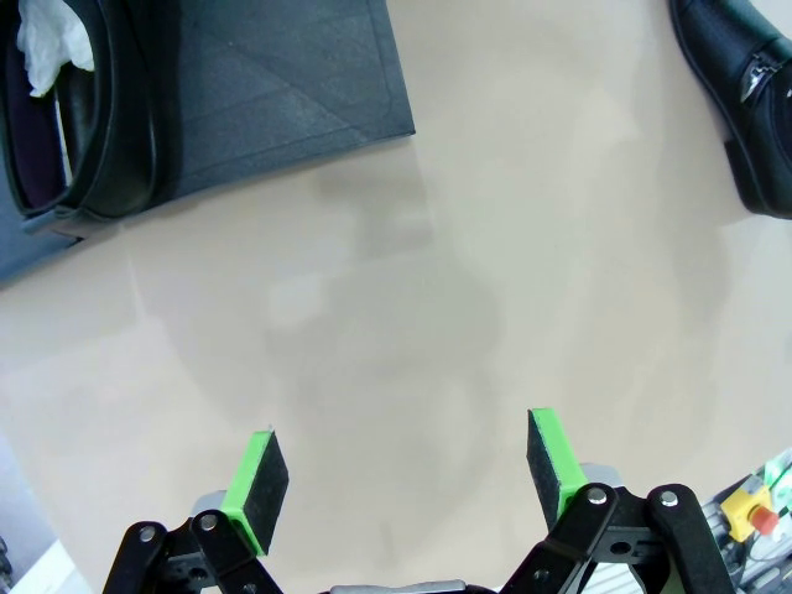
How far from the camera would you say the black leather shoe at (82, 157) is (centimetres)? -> 13.9 centimeters
